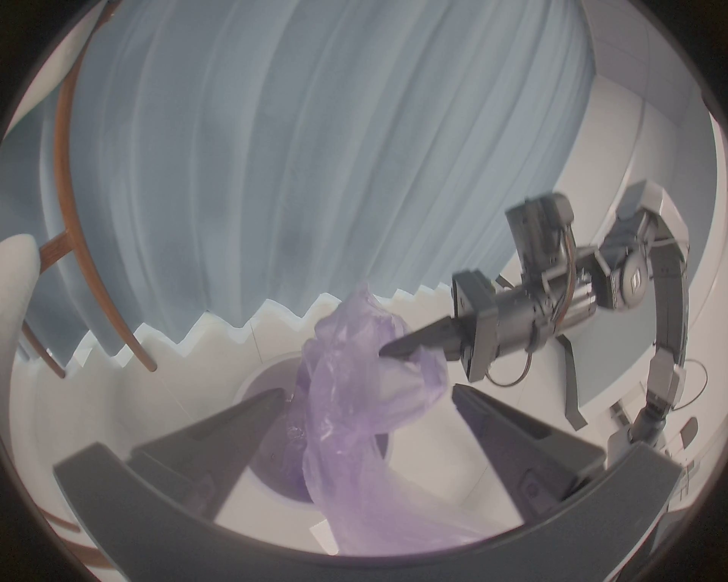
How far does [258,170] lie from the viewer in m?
0.30

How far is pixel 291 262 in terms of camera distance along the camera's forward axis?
0.50 meters

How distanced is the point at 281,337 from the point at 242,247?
0.30 m

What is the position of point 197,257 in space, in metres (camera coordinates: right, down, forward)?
(-0.397, -0.082, 0.379)

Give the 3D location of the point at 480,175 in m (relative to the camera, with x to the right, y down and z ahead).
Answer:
(0.449, -0.450, 0.622)

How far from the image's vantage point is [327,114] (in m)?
0.30

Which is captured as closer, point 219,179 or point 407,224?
point 219,179

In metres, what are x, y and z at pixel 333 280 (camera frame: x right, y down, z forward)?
(-0.108, -0.039, 0.695)

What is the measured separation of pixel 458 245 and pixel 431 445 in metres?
0.84

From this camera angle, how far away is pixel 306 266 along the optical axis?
49.8 centimetres

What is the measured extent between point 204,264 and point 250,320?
23.0 cm

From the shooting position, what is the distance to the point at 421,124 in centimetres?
39.9

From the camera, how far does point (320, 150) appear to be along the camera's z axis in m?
0.34

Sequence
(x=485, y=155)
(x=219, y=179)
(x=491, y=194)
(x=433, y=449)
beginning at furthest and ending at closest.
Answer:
(x=491, y=194) → (x=485, y=155) → (x=433, y=449) → (x=219, y=179)

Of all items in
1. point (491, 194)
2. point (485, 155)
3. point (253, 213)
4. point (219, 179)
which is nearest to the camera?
point (219, 179)

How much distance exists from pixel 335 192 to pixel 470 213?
0.66 metres

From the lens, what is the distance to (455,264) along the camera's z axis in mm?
1010

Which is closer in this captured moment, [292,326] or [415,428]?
[415,428]

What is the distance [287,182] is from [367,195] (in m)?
0.23

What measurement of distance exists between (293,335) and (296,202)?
0.39m

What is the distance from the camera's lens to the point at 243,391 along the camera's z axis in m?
0.22

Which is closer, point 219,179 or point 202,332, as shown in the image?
point 219,179

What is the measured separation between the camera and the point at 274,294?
57.9 cm
